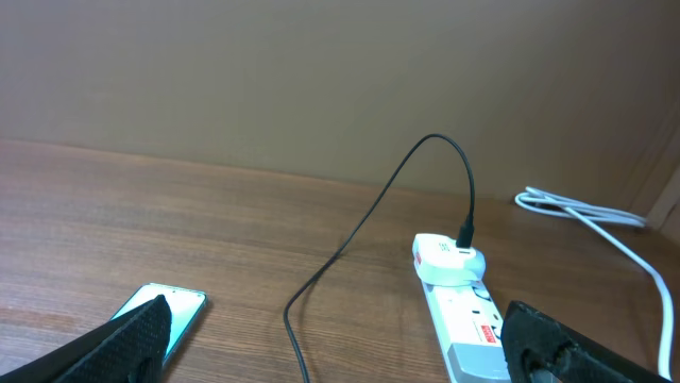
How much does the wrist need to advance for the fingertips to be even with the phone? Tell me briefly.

The phone: 17.8 cm.

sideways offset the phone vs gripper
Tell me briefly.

14.2 cm to the left.

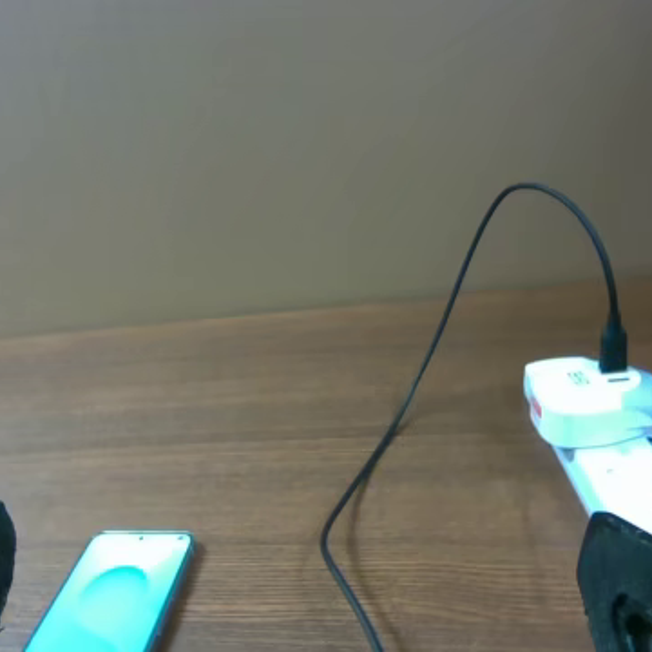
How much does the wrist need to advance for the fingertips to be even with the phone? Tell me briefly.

The phone: 14.7 cm.

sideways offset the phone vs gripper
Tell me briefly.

9.9 cm to the left.

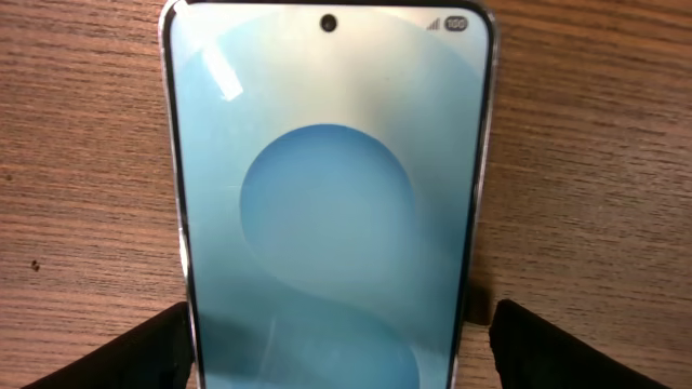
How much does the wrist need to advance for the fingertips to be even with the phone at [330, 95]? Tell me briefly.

The phone: 0.6 cm.

